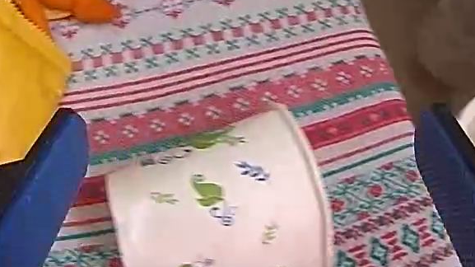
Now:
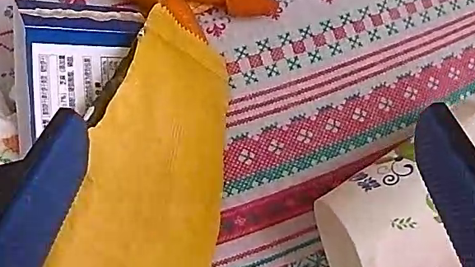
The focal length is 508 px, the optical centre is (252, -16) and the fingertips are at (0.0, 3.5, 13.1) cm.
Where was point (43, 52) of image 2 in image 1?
out of view
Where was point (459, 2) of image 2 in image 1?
[313, 26]
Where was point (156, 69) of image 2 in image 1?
out of view
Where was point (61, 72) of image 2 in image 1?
out of view
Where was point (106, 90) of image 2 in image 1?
out of view
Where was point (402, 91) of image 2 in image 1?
[232, 102]
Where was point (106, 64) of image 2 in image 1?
out of view
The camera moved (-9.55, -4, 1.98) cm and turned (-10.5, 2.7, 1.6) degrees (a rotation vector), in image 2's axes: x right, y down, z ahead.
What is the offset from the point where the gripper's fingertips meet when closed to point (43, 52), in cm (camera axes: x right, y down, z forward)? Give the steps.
Same point in image 1: out of view, so can't triangulate
Estimated depth ≈ 17.0 cm
Right of the camera ≈ -7.5 cm
Down from the camera ≈ 2.4 cm
Offset = (right, down, depth) - fingertips = (-7.5, 2.4, 17.0) - (0.0, 3.5, 13.1) = (-7.5, -1.1, 3.9) cm
Is that point where the fingertips would close? no
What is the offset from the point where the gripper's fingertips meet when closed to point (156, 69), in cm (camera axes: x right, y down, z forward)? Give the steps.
Same point in image 1: out of view, so can't triangulate
Estimated depth ≈ 18.5 cm
Right of the camera = (x - centre x) * depth / focal length = (156 - 252) * 18.5 / 508 = -3.5 cm
Down from the camera = (y - centre y) * depth / focal length = (69 - (-16)) * 18.5 / 508 = 3.1 cm
Offset = (right, down, depth) - fingertips = (-3.5, 3.1, 18.5) - (0.0, 3.5, 13.1) = (-3.5, -0.4, 5.4) cm
Is that point where the fingertips would close? no
